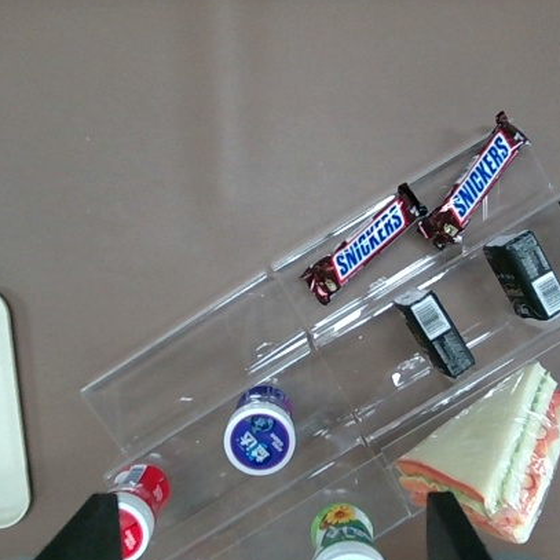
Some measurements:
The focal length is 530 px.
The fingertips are 42 centimetres off the work surface.
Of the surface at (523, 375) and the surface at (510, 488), the surface at (510, 488) is higher.
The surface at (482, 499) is 25 centimetres above the work surface.
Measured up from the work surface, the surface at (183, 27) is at 0 centimetres.
